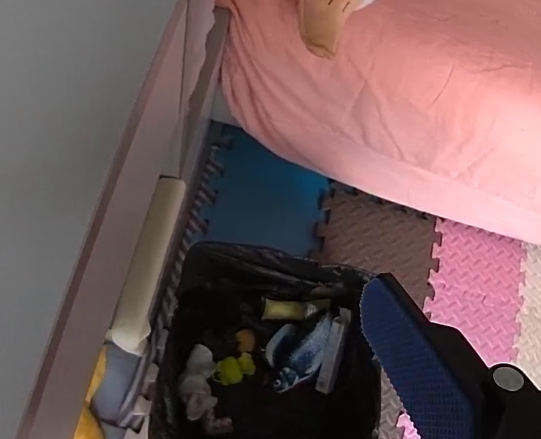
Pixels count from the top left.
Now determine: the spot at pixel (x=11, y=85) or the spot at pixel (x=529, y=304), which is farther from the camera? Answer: the spot at pixel (x=529, y=304)
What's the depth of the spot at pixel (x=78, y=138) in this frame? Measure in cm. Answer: approx. 17.6 cm
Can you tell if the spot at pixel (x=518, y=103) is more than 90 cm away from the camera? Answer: no
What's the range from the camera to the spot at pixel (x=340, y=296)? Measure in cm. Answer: approx. 86.3 cm
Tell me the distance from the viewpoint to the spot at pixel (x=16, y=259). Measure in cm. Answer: approx. 15.5 cm
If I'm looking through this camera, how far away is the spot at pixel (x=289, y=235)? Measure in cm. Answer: approx. 99.2 cm
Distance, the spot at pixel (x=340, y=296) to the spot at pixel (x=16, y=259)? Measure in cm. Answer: approx. 75.5 cm
